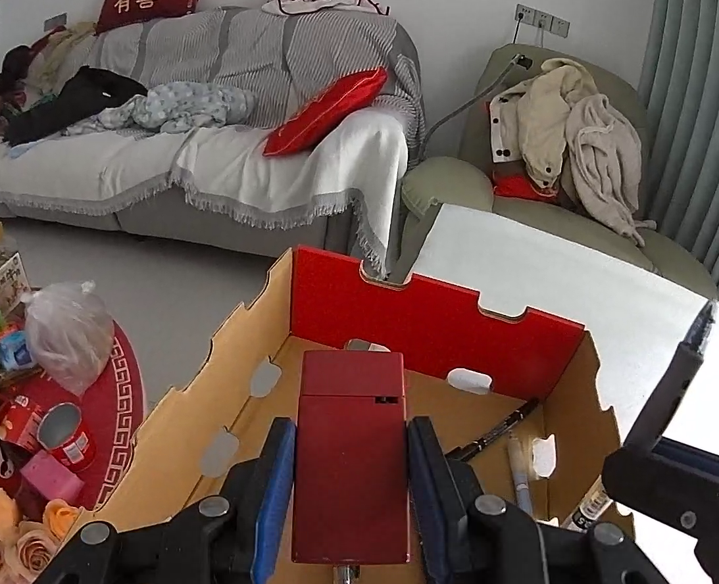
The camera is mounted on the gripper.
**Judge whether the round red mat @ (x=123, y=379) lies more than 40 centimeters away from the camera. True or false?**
true

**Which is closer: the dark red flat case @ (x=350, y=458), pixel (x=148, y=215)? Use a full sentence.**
Out of the dark red flat case @ (x=350, y=458) and pixel (x=148, y=215), closest to the camera is the dark red flat case @ (x=350, y=458).

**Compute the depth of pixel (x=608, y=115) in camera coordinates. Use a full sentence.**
Pixel (x=608, y=115) appears at a camera distance of 108.1 centimeters.

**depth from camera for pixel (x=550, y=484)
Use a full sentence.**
The scene depth at pixel (x=550, y=484) is 25.4 centimeters.

